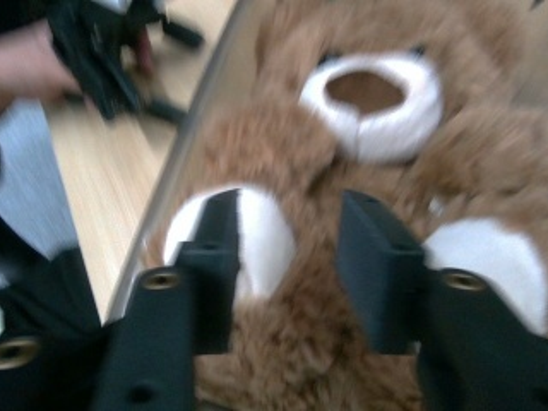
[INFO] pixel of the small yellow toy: Not visible.
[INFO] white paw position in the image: (262, 235)
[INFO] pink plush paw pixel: Not visible.
